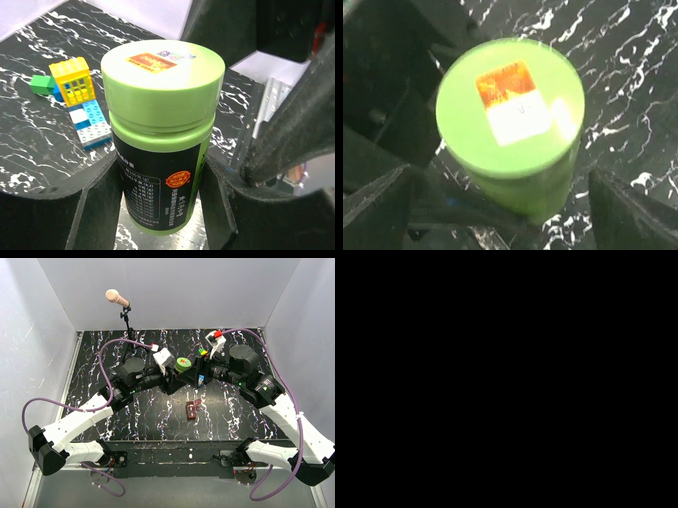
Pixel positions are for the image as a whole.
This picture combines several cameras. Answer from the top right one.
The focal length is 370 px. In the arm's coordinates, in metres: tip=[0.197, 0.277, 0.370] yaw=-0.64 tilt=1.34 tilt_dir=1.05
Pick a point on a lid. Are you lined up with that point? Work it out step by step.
Lid: at (509, 118)
Going straight down, the gripper lands at: (499, 176)
Error right in the picture ≈ 0.021 m
Error up in the picture ≈ 0.007 m
Picture right, in the arm's axes = (cos(yaw), sin(yaw)) = (cos(-0.64), sin(-0.64)) = (0.802, -0.597)
Picture up, in the arm's axes = (-sin(yaw), cos(yaw)) = (0.597, 0.802)
Move = error right * picture right + error up * picture up = 0.021 * (0.802, -0.597) + 0.007 * (0.597, 0.802) = (0.021, -0.007) m
Goal = tip + move = (0.197, 0.277) + (0.021, -0.007) = (0.218, 0.270) m
Length of the move = sqrt(0.021^2 + (-0.007)^2) = 0.022 m
Lined up (within 0.02 m)? 0.022 >= 0.02, so no
